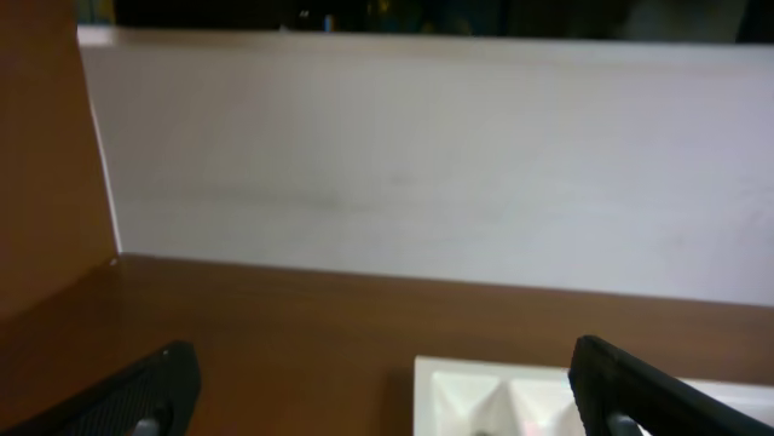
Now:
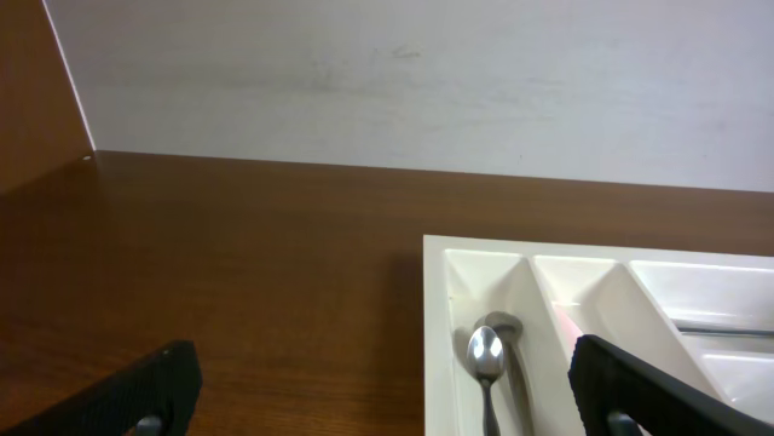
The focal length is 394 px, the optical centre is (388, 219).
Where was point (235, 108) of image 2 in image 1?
[250, 219]
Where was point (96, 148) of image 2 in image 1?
[121, 250]
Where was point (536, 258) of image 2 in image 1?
[514, 382]
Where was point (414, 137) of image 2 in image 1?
[409, 248]
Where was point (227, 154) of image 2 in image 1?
[240, 258]
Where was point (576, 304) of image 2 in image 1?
[552, 424]
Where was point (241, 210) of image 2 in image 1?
[252, 318]
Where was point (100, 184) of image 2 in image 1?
[125, 289]
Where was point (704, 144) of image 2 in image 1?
[669, 259]
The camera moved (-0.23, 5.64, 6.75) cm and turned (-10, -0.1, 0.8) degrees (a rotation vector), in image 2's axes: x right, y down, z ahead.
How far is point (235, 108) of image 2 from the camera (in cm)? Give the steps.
In image 1: (250, 219)
Lens distortion: small
Without the rotation = (250, 219) rotated by (10, 0.1, -0.8) degrees = (248, 152)
Disparity in y = 152 - 108 = 44 px
Pixels from centre = 152 - 219 = -67 px
Depth = (focal length × move down - pixels from centre × move ahead) / disparity = (394 × 5.64 - (-67) × 6.75) / 44 = (2222.16 - (-452.25)) / 44 = 2674.41 / 44 = 60.8 cm
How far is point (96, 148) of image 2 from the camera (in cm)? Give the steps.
In image 1: (121, 250)
Lens distortion: small
Without the rotation = (121, 250) rotated by (10, 0.1, -0.8) degrees = (122, 185)
Disparity in y = 185 - 148 = 37 px
Pixels from centre = 185 - 219 = -34 px
Depth = (focal length × move down - pixels from centre × move ahead) / disparity = (394 × 5.64 - (-34) × 6.75) / 37 = (2222.16 - (-229.5)) / 37 = 2451.66 / 37 = 66.3 cm
